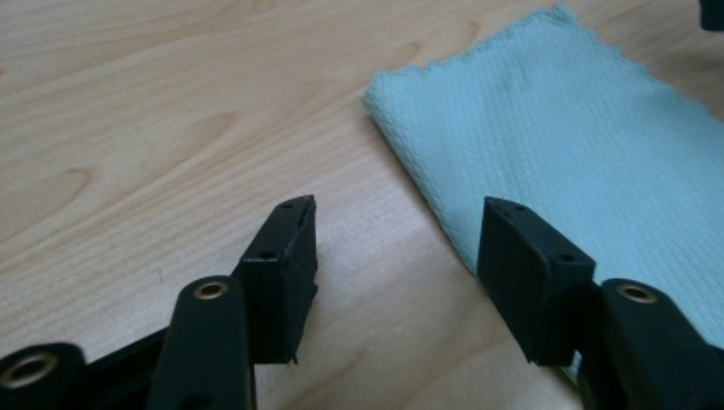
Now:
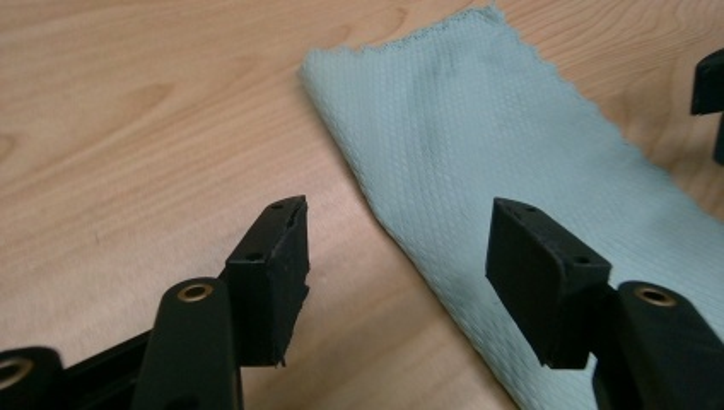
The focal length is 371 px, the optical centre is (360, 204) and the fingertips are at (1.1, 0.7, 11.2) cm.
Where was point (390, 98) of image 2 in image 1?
[460, 119]
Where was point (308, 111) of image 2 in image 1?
[375, 138]
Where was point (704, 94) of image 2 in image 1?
out of view
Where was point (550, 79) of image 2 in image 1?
[640, 81]
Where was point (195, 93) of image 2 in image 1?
[260, 120]
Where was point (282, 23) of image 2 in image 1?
[347, 44]
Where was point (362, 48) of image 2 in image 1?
[428, 65]
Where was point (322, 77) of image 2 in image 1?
[389, 100]
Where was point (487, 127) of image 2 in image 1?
[575, 144]
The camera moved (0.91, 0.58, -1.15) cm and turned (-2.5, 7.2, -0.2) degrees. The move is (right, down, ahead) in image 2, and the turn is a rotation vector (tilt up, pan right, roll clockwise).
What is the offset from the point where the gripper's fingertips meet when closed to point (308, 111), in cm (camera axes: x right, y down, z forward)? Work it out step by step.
In image 1: (375, 138)
Lens distortion: small
With the camera's turn undone = (375, 138) rotated by (2.5, -7.2, 0.2) degrees = (328, 121)
Disparity in x = 328 - 308 = 20 px
Pixels from centre = 328 - 360 = -32 px
Depth = (focal length × move right - pixels from centre × move ahead) / disparity = (371 × 0.91 - (-32) × (-1.15)) / 20 = (337.61 - 36.8) / 20 = 300.81 / 20 = 15.0 cm
Right of the camera = (x - centre x) × depth / focal length = (308 - 360) × 15.0 / 371 = -2.1 cm
Down from the camera = (y - centre y) × depth / focal length = (111 - 204) × 15.0 / 371 = -3.8 cm
From the fingertips = (right, down, depth) - fingertips = (-2.1, -3.8, 15.0) - (1.1, 0.7, 11.2) = (-3.2, -4.5, 3.8) cm
Would the fingertips close on that exact spot? no
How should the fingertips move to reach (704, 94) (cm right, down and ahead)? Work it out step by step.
In image 1: out of view, so can't triangulate
Depth ≈ 13.9 cm
Right of the camera = (x - centre x) × depth / focal length = (704 - 360) × 13.9 / 371 = 12.9 cm
Down from the camera = (y - centre y) × depth / focal length = (94 - 204) × 13.9 / 371 = -4.1 cm
From the fingertips = (right, down, depth) - fingertips = (12.9, -4.1, 13.9) - (1.1, 0.7, 11.2) = (11.8, -4.8, 2.7) cm
Would the fingertips close on that exact spot? no
